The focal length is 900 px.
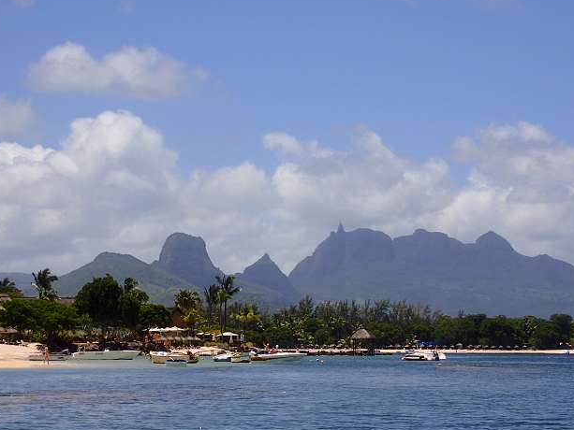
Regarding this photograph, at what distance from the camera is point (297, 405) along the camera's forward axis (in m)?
60.7

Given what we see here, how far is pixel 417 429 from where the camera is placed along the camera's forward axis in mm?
45775

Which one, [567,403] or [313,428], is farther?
[567,403]

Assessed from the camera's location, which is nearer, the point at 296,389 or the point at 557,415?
the point at 557,415

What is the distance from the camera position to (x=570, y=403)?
6768 centimetres

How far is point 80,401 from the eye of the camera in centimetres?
5836

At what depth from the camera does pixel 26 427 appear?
140ft

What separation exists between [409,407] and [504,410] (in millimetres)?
6199

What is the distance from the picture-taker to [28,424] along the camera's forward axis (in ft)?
144

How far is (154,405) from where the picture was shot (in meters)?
57.8

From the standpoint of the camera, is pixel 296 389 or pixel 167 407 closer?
pixel 167 407

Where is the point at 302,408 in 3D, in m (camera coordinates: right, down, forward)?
(1.02, 12.47, 57.76)

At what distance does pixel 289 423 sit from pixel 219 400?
16.1 metres

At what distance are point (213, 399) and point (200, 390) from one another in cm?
1093

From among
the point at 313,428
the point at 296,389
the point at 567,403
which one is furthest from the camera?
the point at 296,389

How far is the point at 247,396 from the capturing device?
6808 centimetres

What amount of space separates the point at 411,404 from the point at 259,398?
1122cm

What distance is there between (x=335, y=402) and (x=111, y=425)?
2330cm

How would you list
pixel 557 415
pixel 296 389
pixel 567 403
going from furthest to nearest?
pixel 296 389, pixel 567 403, pixel 557 415

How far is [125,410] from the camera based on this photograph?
5312 cm

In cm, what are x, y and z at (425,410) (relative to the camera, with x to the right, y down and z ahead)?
(884, 1252, 5742)

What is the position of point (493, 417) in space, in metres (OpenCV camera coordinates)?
(12.15, 11.96, 53.09)

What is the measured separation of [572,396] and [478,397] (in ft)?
33.3
